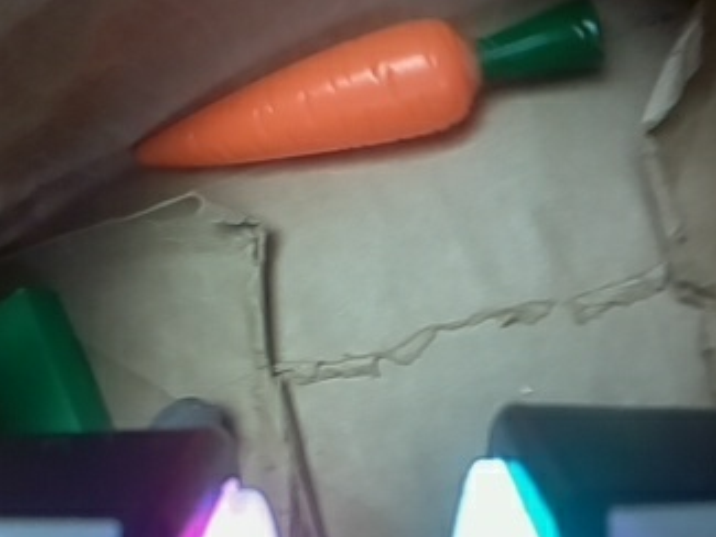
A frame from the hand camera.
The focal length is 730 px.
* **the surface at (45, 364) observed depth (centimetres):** 20.0
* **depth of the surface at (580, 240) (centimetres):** 19.1
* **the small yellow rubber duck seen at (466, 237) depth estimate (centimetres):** no small yellow rubber duck in view
